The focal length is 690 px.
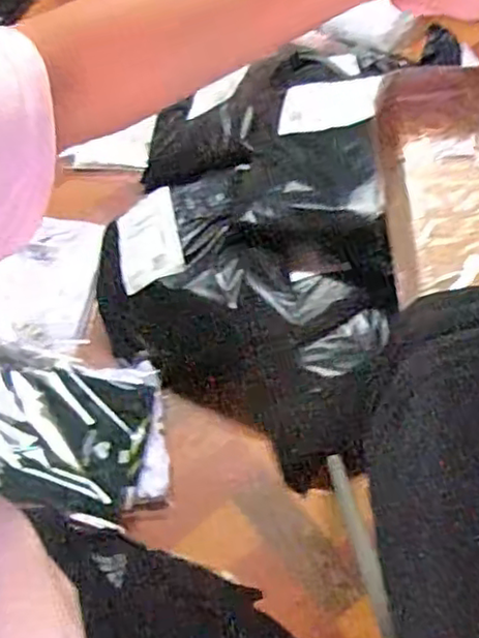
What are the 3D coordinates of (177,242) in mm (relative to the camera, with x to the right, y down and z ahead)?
(-93, -115, 1021)

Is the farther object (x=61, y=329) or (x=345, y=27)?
(x=345, y=27)

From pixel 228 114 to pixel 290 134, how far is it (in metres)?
0.167

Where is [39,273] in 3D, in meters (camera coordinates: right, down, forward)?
(-0.348, -0.079, 1.179)

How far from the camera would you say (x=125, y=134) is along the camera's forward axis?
1.343 meters

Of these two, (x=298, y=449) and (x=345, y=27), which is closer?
(x=298, y=449)

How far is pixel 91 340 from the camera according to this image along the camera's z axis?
3.724 feet

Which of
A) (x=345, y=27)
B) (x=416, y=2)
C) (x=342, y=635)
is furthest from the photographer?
(x=345, y=27)

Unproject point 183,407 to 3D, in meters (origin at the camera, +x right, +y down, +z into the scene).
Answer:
(-0.089, 0.140, 1.086)

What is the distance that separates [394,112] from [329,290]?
58.7 cm

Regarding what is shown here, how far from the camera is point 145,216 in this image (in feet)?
3.446

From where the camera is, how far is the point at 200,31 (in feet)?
1.245

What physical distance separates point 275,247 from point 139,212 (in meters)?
0.224

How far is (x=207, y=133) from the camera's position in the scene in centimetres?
120.1

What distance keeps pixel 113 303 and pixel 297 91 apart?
461 millimetres

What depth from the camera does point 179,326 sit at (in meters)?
1.031

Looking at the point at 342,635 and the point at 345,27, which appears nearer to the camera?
the point at 342,635

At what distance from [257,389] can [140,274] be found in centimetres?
24.6

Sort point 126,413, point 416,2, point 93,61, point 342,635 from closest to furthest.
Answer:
point 93,61 < point 416,2 < point 342,635 < point 126,413

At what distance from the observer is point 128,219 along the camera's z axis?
1.071 metres

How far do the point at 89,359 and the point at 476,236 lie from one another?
818 millimetres

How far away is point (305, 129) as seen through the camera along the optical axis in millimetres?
1079

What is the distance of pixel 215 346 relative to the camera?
102.8 cm
